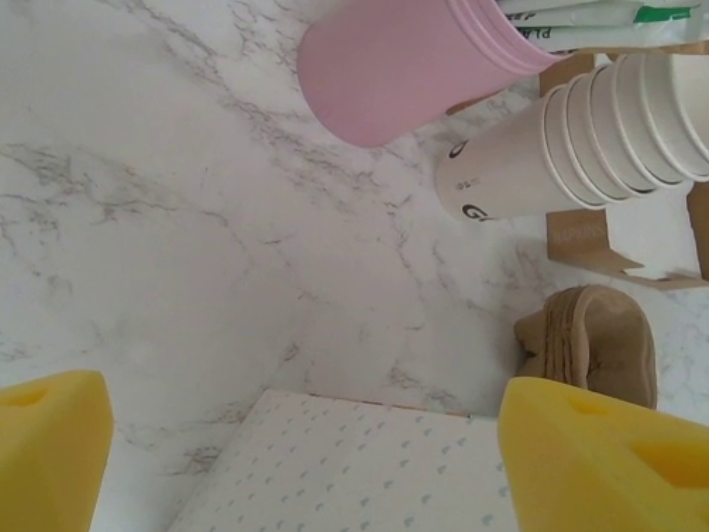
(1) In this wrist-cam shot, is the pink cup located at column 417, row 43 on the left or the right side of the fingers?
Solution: The lateral correction needed for the pink cup located at column 417, row 43 is to the right.
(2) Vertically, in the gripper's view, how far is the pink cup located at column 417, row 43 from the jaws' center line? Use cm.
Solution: Relative to where the jaws point in the wrist view, the pink cup located at column 417, row 43 is 1.5 centimetres up.
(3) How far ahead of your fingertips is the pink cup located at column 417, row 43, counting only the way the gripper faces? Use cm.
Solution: The approach-axis offset between the TCP and the pink cup located at column 417, row 43 is 25.4 centimetres.
